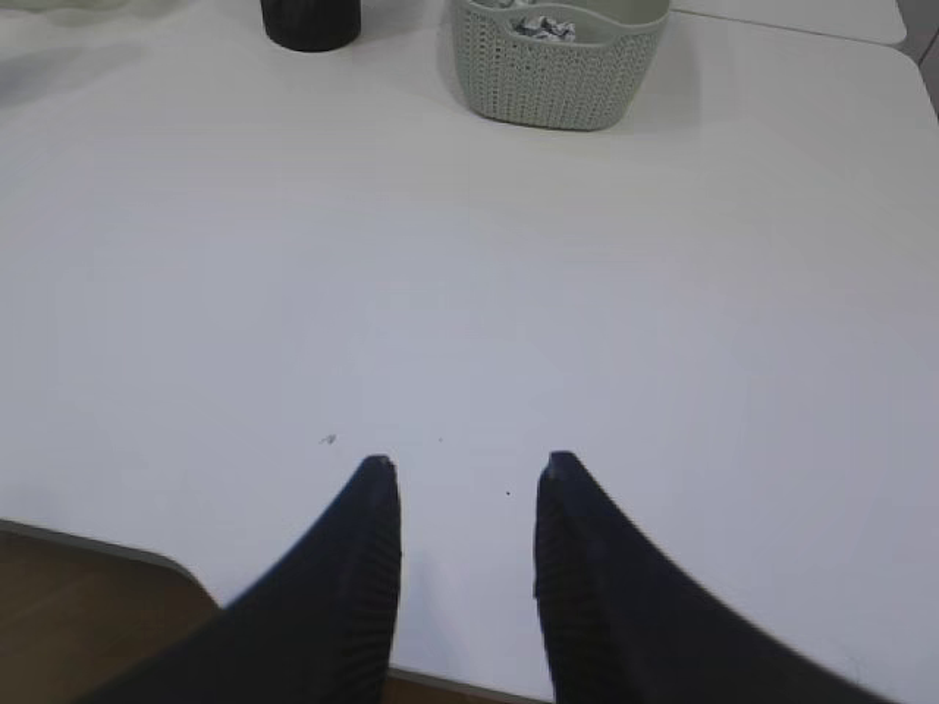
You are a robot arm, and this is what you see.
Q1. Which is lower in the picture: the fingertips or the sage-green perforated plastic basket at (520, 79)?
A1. the fingertips

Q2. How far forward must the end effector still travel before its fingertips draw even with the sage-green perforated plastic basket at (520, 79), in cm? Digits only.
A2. 42.5

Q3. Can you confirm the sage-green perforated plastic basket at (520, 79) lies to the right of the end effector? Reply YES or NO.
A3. YES

